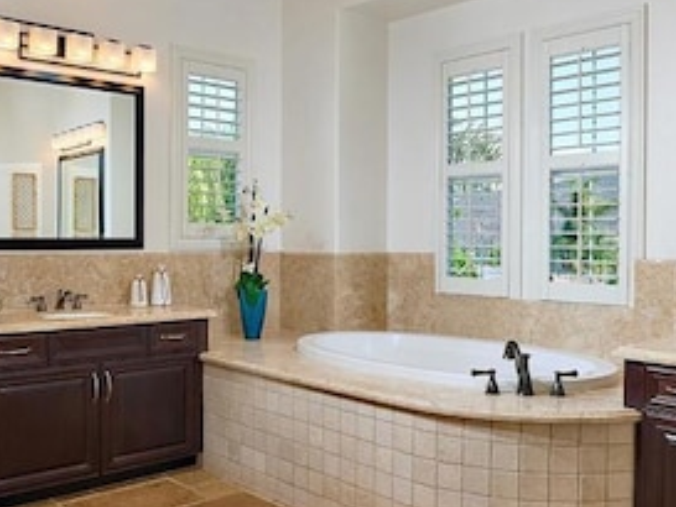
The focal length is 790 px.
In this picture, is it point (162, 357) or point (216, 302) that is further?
point (216, 302)

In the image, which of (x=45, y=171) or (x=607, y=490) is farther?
(x=45, y=171)

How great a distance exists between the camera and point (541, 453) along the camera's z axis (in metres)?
3.06

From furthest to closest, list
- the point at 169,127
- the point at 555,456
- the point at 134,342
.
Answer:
the point at 169,127 > the point at 134,342 > the point at 555,456

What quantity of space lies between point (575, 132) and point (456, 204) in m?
0.92

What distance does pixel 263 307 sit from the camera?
503 cm

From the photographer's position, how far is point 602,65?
4.42 m

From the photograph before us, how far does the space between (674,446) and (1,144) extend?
3579 mm

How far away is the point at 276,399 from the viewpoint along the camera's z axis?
3.99 m

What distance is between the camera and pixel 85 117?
15.1 feet

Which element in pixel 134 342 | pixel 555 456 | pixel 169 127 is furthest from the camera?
pixel 169 127

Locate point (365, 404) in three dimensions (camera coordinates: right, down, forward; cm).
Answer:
(12, 67, 352)

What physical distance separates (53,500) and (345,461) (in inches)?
59.6

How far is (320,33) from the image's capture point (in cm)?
529

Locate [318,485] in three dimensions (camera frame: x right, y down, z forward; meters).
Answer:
(-0.10, 1.10, 3.74)

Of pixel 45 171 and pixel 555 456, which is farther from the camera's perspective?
pixel 45 171

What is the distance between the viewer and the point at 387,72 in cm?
553

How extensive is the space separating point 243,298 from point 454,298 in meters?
1.35

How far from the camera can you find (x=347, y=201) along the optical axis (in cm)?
523

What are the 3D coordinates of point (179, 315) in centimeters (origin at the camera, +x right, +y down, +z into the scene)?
(-89, 34, 436)

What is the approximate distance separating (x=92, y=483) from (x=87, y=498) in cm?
12

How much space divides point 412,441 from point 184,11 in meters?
3.20

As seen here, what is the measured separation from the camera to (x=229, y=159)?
5305 millimetres
